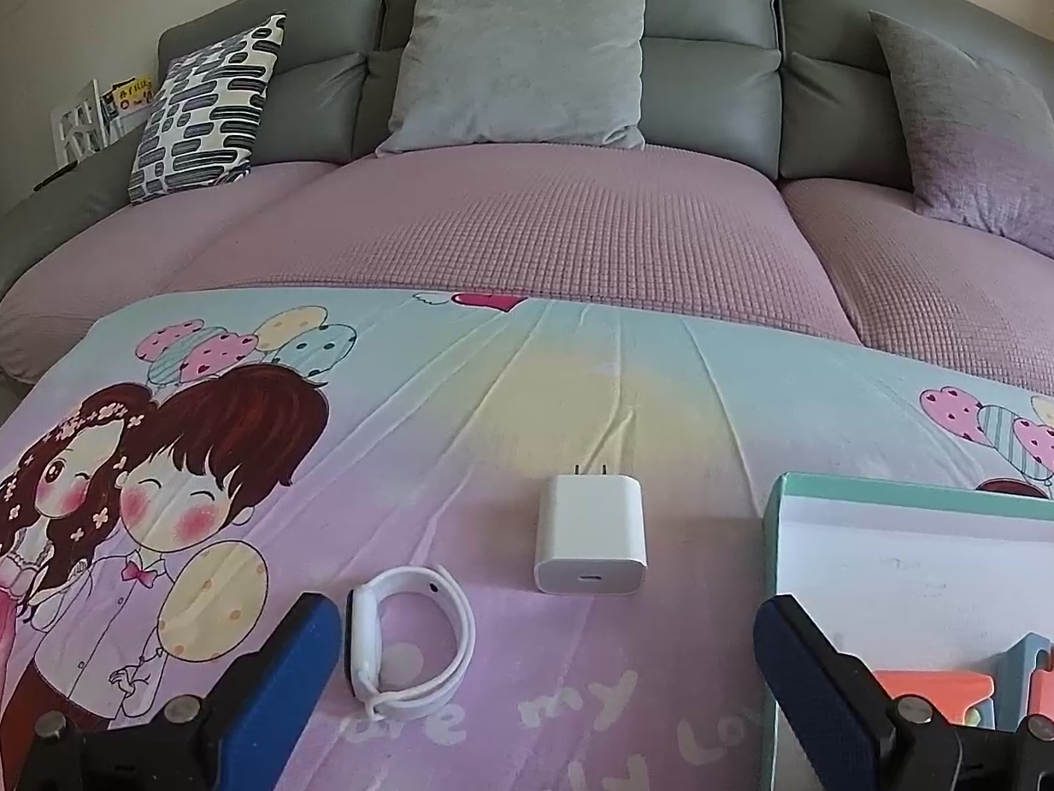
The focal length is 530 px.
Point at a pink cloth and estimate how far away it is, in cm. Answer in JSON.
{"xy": [938, 292], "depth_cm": 39.1}
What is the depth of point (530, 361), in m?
0.30
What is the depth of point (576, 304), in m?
0.36
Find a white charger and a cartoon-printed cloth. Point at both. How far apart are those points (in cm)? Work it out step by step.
White charger: at (591, 528), depth ≈ 19.9 cm
Cartoon-printed cloth: at (249, 454), depth ≈ 25.8 cm
Difference across the image ≈ 18.3 cm
Depth difference = 25.8 - 19.9 = 5.9 cm
Total distance = √(difference across the image² + depth difference²) = √(18.3² + 5.9²) = 19.2 cm
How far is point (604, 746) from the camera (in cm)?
16.3
